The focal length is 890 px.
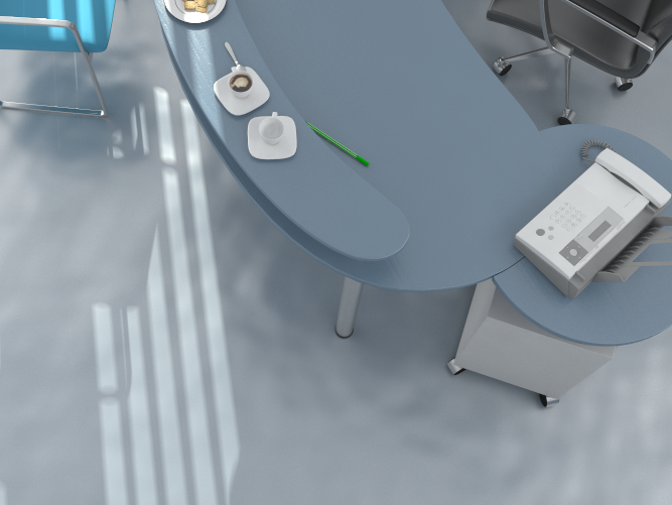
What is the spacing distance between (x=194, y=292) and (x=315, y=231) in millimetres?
988

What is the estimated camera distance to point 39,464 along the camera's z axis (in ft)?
9.10

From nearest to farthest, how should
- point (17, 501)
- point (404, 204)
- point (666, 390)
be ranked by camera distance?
point (404, 204), point (17, 501), point (666, 390)

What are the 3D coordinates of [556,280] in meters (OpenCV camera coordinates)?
(0.55, 0.07, 2.23)

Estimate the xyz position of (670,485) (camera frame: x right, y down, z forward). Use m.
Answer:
(1.08, 0.75, 2.84)

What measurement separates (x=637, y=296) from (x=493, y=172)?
0.49 meters

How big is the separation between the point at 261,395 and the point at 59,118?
1233mm

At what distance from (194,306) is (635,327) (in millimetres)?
1435

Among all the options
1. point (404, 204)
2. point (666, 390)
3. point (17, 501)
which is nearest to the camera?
point (404, 204)

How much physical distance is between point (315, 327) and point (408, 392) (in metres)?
0.37

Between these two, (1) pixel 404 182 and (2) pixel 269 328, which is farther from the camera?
(2) pixel 269 328

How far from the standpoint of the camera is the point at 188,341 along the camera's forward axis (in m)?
2.93

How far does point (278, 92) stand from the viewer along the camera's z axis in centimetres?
225

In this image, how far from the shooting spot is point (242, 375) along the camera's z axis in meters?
2.90

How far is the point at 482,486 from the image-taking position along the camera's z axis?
281 cm

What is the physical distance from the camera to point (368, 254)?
211cm

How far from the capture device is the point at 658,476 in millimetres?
2846

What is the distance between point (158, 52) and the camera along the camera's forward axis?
3317 mm

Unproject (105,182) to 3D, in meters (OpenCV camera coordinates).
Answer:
(-0.80, -0.24, 3.12)

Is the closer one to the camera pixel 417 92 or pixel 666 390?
pixel 417 92

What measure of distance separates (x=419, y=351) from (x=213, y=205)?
2.86 feet

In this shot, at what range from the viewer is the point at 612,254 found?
2207 millimetres
